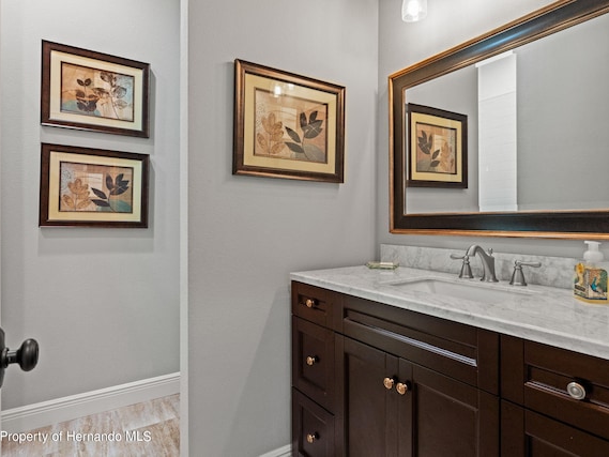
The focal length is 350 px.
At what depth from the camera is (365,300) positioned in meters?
1.33

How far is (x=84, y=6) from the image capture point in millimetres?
2163

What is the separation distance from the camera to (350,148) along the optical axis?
204 cm

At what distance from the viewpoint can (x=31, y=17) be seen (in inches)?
79.5

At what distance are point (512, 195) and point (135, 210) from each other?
2.16 meters

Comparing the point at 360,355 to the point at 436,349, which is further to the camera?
the point at 360,355

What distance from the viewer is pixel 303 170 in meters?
1.85

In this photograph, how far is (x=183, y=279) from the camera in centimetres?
158

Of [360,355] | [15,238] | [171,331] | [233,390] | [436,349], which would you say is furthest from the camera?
[171,331]

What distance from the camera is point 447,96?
178cm

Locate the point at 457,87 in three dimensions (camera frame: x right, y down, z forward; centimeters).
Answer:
(74, -68, 173)

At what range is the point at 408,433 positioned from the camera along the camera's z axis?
1.16 metres

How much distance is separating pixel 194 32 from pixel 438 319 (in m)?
1.52

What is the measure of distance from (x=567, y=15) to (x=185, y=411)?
2.21 m

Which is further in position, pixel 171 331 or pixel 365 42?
pixel 171 331

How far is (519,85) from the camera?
1.48 meters

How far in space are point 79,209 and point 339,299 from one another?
5.67ft

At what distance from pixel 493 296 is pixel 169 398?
216cm

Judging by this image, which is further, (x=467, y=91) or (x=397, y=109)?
(x=397, y=109)

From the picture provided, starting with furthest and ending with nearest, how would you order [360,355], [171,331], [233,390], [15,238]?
[171,331]
[15,238]
[233,390]
[360,355]

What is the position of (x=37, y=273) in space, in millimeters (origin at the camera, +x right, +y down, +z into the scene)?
(-1560, 263, 2046)

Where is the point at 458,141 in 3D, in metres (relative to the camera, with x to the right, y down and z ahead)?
(0.74, -0.42, 1.71)

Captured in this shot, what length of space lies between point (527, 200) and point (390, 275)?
0.65 m
